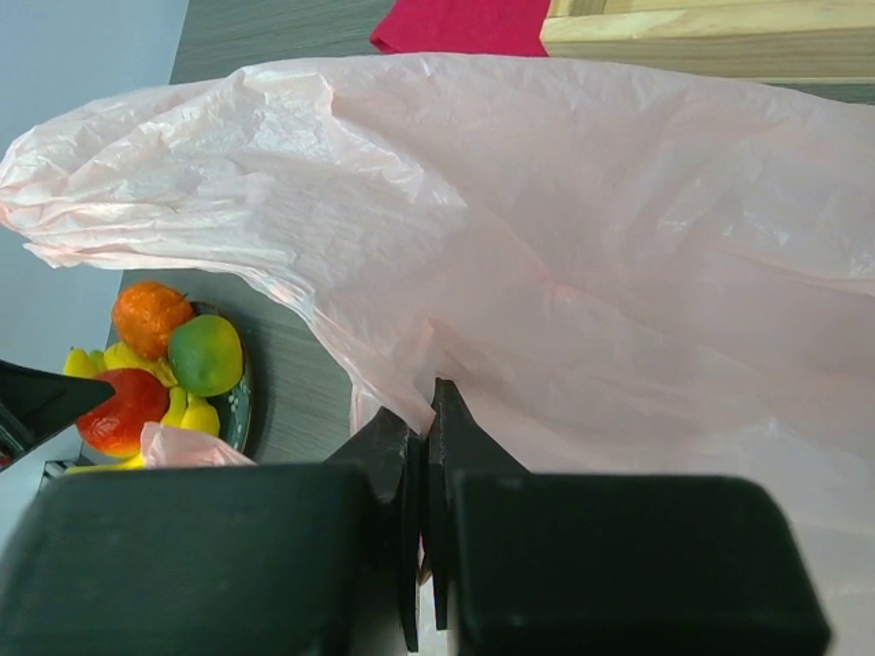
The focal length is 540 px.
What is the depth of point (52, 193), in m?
0.135
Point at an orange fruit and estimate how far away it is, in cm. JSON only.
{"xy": [151, 310], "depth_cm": 50.3}
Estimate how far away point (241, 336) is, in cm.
50.0
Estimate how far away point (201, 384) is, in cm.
46.9
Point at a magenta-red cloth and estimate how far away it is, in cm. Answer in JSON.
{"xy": [417, 26], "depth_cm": 43.9}
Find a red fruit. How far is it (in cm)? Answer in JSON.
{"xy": [111, 427], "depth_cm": 45.5}
